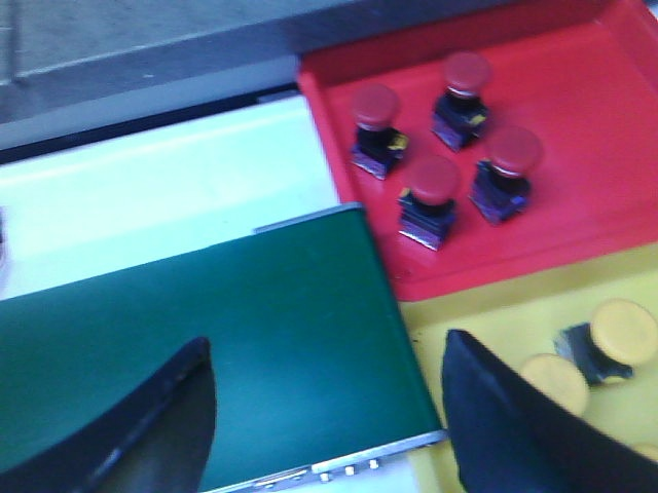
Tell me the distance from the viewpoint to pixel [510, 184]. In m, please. Its depth is about 0.364 m.
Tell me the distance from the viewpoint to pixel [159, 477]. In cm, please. 7.9 cm or so.
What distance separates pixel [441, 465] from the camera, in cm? 32.5 cm, roughly.
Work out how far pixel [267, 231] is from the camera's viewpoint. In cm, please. It's about 34.1 cm away.
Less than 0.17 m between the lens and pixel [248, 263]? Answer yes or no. No.
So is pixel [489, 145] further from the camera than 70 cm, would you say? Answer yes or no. No.
